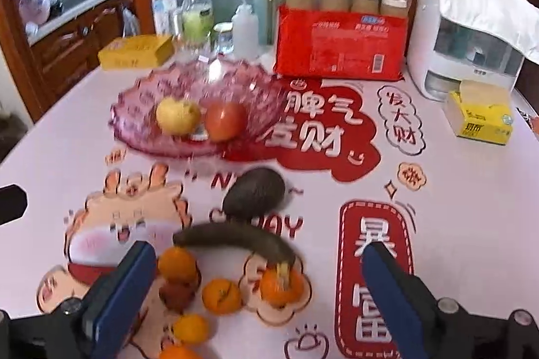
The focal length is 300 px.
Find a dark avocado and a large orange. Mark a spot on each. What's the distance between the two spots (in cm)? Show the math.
Dark avocado: pixel (256, 193), depth: about 33.8 cm
Large orange: pixel (178, 265), depth: about 28.4 cm
Offset in the image plane: about 10.7 cm
Depth offset = 33.8 - 28.4 = 5.4 cm
Straight-line distance = sqrt(offset in the image plane^2 + depth offset^2) = sqrt(10.7^2 + 5.4^2) = 12.0 cm
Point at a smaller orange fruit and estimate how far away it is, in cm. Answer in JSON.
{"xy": [221, 296], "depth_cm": 26.0}
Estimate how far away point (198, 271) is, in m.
0.31
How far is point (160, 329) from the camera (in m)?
0.26
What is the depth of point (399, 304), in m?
0.07
